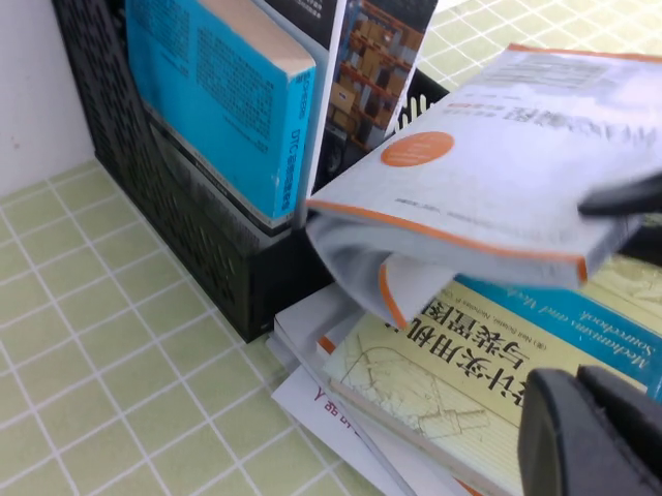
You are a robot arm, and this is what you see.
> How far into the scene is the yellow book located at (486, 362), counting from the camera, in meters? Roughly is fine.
0.41 meters
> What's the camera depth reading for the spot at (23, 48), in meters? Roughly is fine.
0.51 meters
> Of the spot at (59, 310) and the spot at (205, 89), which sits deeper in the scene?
The spot at (59, 310)
